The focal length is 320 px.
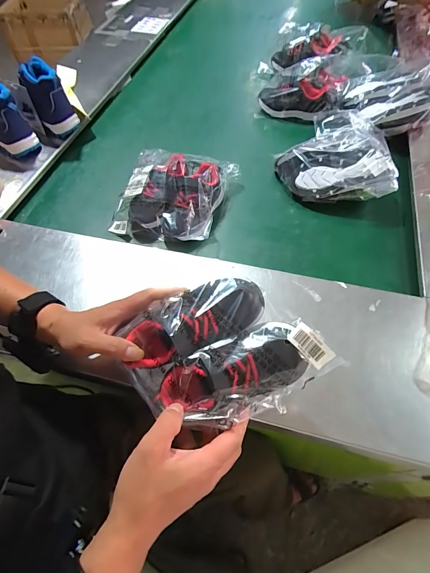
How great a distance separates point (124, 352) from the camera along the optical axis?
356 mm

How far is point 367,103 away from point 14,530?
0.986 m

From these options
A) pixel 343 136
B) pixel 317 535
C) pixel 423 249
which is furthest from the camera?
pixel 317 535

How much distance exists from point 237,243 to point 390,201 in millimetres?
330

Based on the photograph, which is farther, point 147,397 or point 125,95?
point 125,95

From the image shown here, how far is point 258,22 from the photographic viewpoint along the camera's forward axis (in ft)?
3.856

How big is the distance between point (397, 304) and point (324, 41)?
84.4cm

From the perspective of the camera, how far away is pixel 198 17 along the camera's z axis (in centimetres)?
127.6

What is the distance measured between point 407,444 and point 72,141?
0.910m

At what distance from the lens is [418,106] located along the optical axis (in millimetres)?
702

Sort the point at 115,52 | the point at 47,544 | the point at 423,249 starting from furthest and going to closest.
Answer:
the point at 115,52
the point at 423,249
the point at 47,544

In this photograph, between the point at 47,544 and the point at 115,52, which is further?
the point at 115,52

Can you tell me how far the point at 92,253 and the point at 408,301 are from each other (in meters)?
0.545

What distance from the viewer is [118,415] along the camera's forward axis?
535 mm

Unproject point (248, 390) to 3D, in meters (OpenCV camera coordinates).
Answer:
(0.035, 0.109, 0.332)

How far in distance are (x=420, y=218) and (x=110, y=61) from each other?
3.240 feet

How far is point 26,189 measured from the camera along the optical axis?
2.333 ft

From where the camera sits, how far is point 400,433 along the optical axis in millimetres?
395

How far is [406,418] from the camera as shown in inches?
15.92

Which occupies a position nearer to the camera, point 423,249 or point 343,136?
point 423,249

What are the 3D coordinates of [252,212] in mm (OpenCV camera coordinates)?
(80, -155, 669)

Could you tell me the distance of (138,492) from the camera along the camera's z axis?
0.275 metres

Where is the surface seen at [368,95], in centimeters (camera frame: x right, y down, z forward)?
(36.8, -45.8, 75.9)
